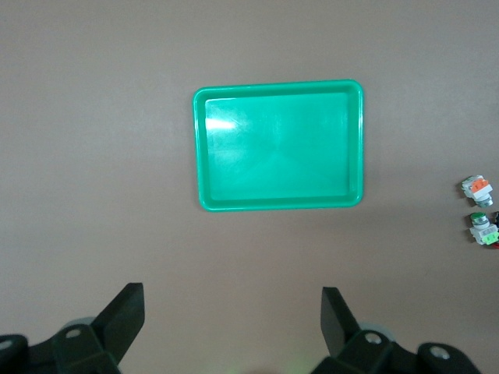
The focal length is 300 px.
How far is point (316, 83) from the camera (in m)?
0.592
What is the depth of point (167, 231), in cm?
66.6
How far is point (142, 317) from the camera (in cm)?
15.3
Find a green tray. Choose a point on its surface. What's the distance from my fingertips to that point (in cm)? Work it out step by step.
Where the fingertips would meet: at (232, 304), depth ≈ 16.4 cm
Green tray: at (277, 140), depth ≈ 62.8 cm
Forward = object depth - fingertip depth = 62.8 - 16.4 = 46.4 cm
Right of the fingertips ≈ 6.3 cm
Down from the fingertips ≈ -16.5 cm
Straight-line distance = √(forward² + right² + down²) = √(46.4² + 6.3² + (-16.5)²) = 49.6 cm
